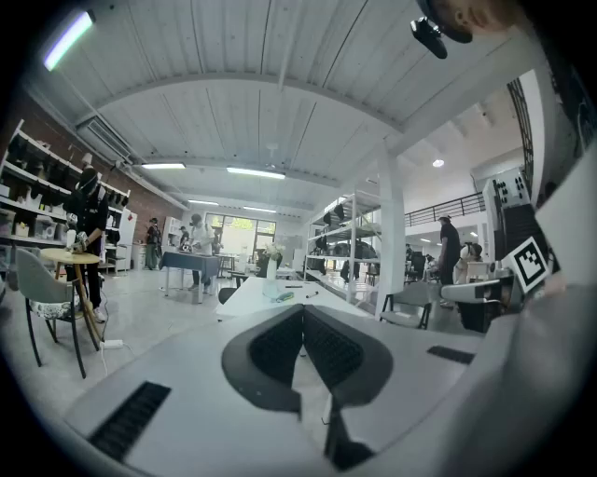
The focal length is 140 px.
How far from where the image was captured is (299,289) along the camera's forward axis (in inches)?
37.18

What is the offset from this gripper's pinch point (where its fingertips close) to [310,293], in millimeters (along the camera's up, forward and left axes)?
(-307, 746, -49)

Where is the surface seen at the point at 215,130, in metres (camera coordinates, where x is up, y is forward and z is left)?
(1.843, 1.863, 1.467)

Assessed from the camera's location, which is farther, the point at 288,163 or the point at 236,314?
the point at 288,163

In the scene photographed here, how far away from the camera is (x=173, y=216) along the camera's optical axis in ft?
13.712

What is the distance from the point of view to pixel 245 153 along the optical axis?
8.266ft

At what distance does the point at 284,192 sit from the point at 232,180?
5.224ft

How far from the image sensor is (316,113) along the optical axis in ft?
5.184

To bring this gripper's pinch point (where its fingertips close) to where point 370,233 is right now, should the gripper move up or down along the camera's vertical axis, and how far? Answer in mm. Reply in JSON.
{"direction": "up", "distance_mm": 115}

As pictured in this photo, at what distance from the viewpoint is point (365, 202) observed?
1998 millimetres

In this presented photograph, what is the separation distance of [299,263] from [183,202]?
17.426ft

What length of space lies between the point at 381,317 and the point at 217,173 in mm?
4429

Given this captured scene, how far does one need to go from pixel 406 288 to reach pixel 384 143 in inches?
85.01

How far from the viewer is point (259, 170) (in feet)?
8.364

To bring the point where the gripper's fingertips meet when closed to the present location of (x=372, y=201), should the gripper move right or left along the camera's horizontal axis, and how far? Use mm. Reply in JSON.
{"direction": "right", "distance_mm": 1057}

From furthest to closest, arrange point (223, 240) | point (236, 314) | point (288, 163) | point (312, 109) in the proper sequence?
point (223, 240), point (288, 163), point (312, 109), point (236, 314)

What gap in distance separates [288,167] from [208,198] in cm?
329.4

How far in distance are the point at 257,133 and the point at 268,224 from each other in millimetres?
3329

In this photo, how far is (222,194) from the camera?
429.1 centimetres

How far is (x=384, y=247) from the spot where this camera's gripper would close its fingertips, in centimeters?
194.4

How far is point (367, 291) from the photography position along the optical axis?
1690mm

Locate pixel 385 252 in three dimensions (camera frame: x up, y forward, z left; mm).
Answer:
(-193, 1686, -1111)

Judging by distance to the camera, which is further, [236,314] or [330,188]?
[330,188]

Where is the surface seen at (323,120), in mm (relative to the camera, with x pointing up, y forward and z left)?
(1715, 1701, -323)

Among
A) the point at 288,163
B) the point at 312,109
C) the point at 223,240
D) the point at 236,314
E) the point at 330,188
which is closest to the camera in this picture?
the point at 236,314

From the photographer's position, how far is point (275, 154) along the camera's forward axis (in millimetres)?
2547

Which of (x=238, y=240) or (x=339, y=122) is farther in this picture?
(x=238, y=240)
